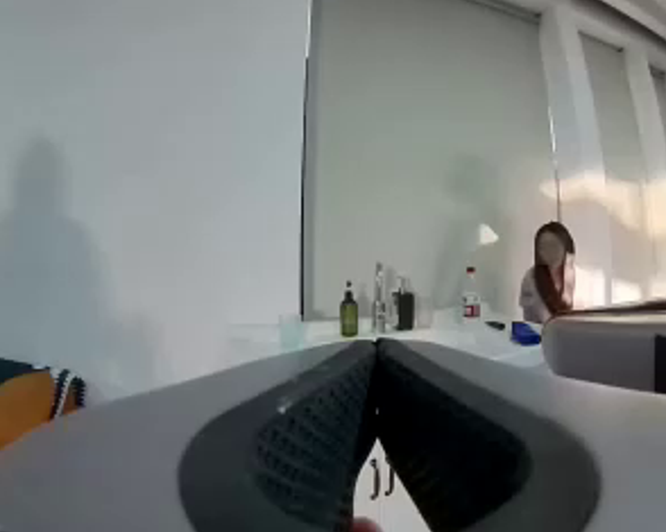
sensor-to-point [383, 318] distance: 128 centimetres
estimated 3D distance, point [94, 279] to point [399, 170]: 134 centimetres
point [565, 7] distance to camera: 159 centimetres
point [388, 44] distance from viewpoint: 147 centimetres
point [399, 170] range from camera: 154 centimetres
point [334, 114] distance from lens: 144 centimetres
